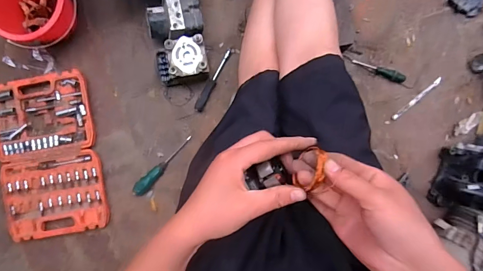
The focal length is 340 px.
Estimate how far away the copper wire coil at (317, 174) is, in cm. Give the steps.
Edges: (323, 150), (300, 187)
Actual span: about 4.1 cm
Span in pixels = sqrt((323 - 300)^2 + (187 - 150)^2) = 44 px
Distance from the camera = focal length * actual span / span in pixels = 340 * 4.1 / 44 = 31.7 cm
